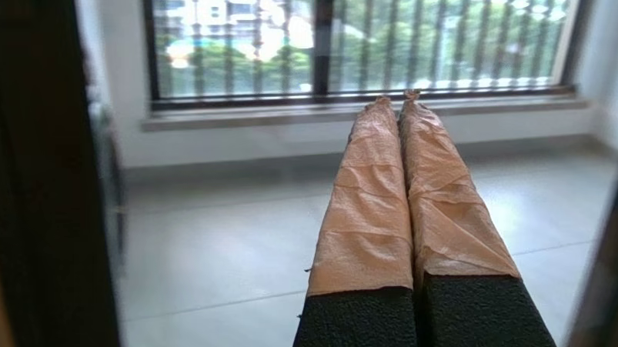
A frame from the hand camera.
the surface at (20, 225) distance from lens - 53.4 centimetres
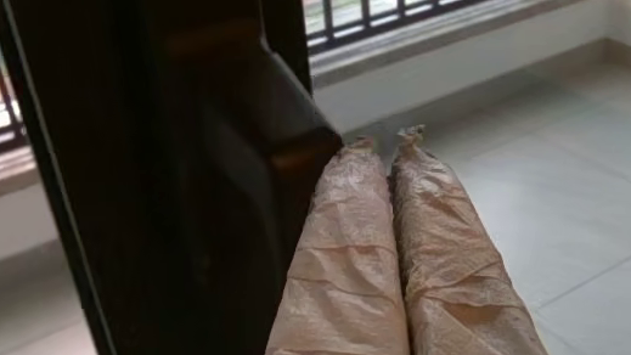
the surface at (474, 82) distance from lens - 263.9 centimetres
